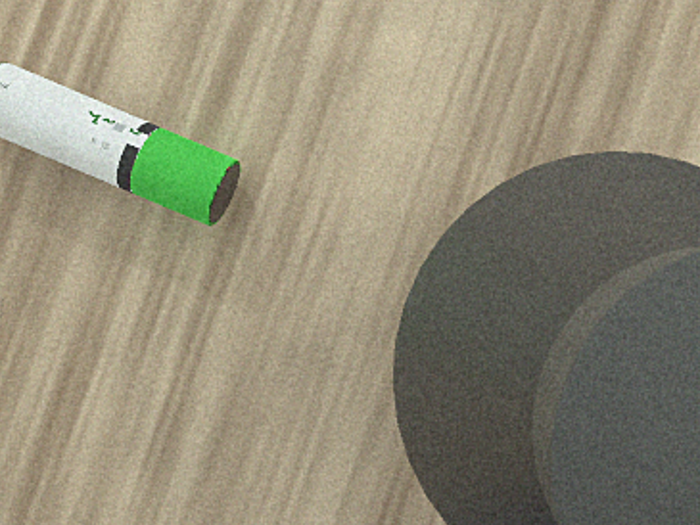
In camera coordinates, the bottle at pixel 695,420 has a depth of 61 mm.
From the viewpoint of this photo, the point at 459,91 is 244 mm away.
Seen from the camera, the battery at pixel 104,142 lies at a depth of 234 mm.
The straight-line distance between the battery at pixel 104,142 and the bottle at pixel 695,420 is 196 mm.
The point at 334,386 sits 246 mm from the camera.
In this image, the depth of the point at 188,307 is roughly 250 mm.
The Euclidean distance from the point at 459,91 to the point at 403,481 measures 104 mm.
